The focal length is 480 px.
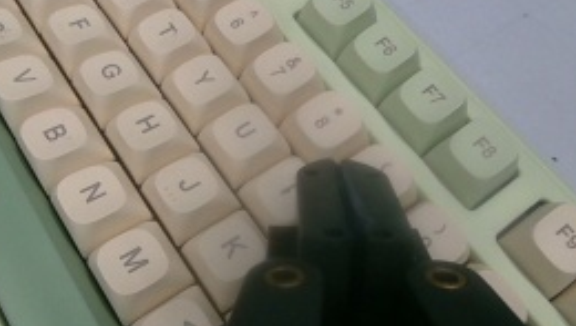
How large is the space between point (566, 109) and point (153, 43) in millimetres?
152

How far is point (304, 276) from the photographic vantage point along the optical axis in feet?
0.229

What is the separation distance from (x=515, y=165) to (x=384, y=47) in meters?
0.046

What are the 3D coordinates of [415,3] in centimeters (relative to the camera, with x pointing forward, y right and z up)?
(20.1, 5.3, 6.6)

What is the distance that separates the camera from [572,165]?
0.170 m

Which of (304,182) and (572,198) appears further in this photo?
(572,198)

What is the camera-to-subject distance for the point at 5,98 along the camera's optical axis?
0.388ft

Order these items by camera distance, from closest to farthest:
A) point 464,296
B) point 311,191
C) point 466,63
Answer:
point 464,296, point 311,191, point 466,63

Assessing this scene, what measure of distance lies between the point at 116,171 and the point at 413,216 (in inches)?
2.73

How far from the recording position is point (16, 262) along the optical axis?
0.101 metres

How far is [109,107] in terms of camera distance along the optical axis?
12.1cm

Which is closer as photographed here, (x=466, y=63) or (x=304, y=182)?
(x=304, y=182)

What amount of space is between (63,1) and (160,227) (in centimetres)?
7.2

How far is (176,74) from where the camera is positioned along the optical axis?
0.417ft

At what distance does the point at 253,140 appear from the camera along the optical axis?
11.9 cm

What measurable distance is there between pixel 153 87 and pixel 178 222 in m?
0.039

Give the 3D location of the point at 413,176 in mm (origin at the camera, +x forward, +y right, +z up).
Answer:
(120, 31, -3)

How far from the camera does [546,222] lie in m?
0.111

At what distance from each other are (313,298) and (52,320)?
61 mm

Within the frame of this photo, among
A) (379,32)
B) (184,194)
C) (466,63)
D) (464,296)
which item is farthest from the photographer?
(466,63)

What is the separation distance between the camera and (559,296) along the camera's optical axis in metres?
0.109

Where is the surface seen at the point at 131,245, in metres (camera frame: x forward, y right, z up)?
(0.104, -0.034, -0.018)

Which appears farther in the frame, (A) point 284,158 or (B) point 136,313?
(A) point 284,158
